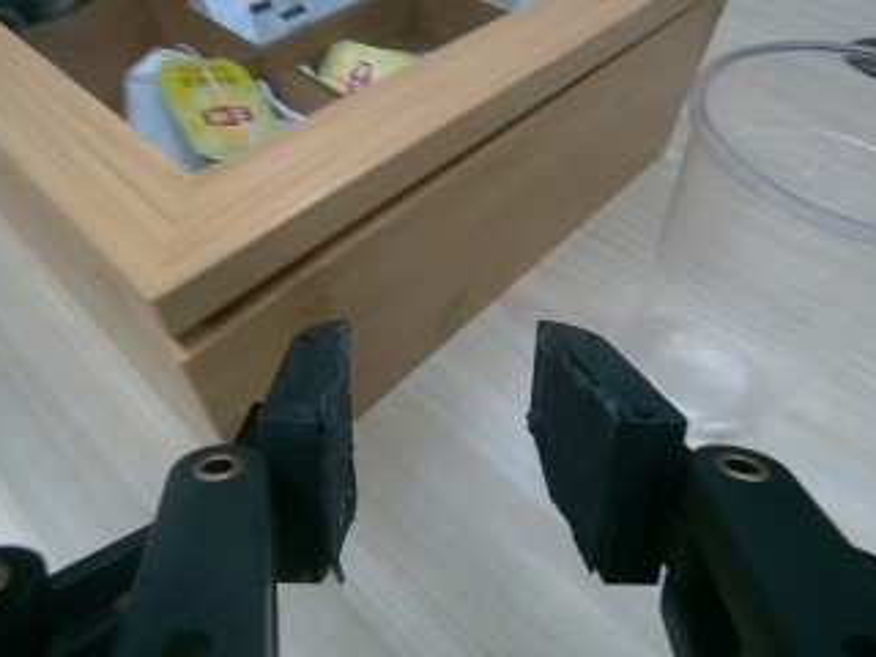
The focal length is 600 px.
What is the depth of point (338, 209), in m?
0.120
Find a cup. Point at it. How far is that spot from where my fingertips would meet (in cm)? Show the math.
Where the fingertips would meet: pixel (437, 362), depth ≈ 11.2 cm
Cup: pixel (817, 236), depth ≈ 11.3 cm
Ahead = object depth - fingertip depth = 11.3 - 11.2 = 0.1 cm
Right of the fingertips ≈ 7.3 cm
Down from the fingertips ≈ -2.4 cm
Total distance = √(ahead² + right² + down²) = √(0.1² + 7.3² + (-2.4)²) = 7.7 cm
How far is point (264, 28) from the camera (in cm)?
20.8
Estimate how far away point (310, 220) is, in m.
0.116
